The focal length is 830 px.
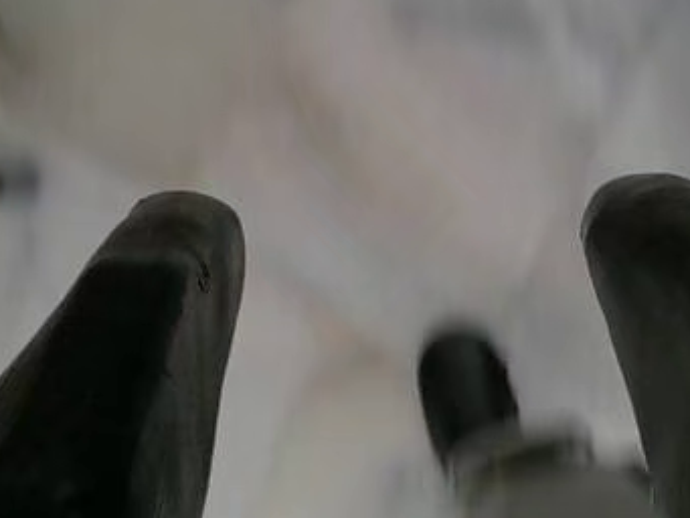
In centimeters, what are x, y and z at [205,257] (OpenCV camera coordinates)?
(-1.3, 0.0, 8.0)

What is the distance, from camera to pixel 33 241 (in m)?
0.676

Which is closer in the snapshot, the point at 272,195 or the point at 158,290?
the point at 158,290

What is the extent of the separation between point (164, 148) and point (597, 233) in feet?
1.937

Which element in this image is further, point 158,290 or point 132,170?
point 132,170

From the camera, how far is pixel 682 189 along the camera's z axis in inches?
3.81

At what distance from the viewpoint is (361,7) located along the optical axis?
0.641 metres

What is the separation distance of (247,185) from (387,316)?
0.494 feet

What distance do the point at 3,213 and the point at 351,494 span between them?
0.358m

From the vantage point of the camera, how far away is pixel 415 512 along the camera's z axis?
652 mm

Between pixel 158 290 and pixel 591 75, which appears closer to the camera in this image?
pixel 158 290

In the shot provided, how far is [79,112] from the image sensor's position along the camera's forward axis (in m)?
0.666

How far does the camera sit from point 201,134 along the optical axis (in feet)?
2.153

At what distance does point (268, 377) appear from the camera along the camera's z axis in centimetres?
65.7

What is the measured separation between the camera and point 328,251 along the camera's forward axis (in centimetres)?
65.1

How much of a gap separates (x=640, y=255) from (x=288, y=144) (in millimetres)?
572

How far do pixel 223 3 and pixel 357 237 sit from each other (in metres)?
0.216

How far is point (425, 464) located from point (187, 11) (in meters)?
0.403

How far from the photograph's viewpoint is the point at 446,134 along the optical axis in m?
0.641

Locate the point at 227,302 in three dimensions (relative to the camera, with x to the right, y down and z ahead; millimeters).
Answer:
(-13, 5, 92)

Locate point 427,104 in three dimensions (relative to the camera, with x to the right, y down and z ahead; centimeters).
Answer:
(6.5, -12.1, 64.1)
